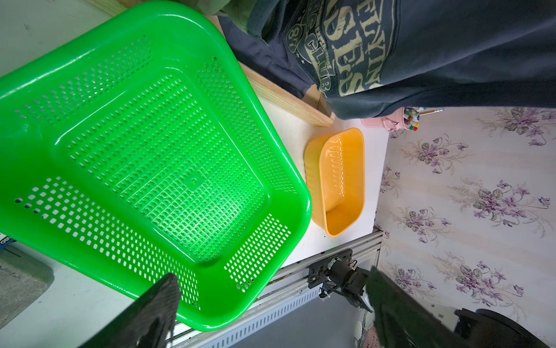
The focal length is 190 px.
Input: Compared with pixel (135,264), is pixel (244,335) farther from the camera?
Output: Yes
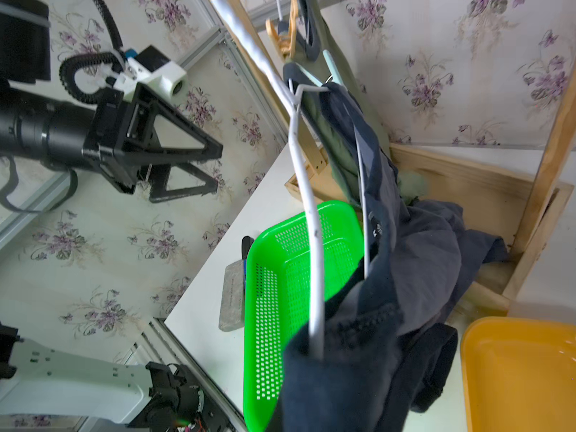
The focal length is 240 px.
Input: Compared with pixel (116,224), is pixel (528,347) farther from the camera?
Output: No
